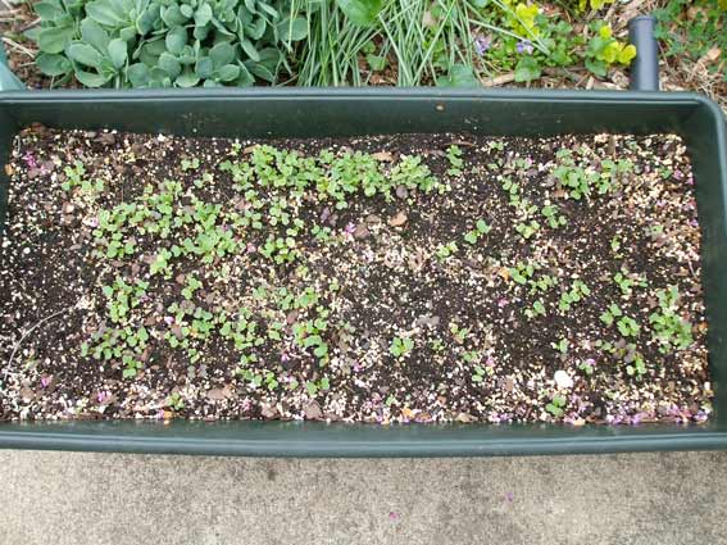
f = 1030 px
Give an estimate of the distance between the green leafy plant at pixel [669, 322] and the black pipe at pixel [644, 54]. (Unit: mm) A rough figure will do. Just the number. 315
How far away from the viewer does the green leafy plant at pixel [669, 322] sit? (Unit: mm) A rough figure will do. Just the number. 1039
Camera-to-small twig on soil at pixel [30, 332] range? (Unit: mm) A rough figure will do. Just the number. 1044
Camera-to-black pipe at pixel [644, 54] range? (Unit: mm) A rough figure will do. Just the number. 1153
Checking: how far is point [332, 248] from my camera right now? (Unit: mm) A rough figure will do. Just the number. 1064
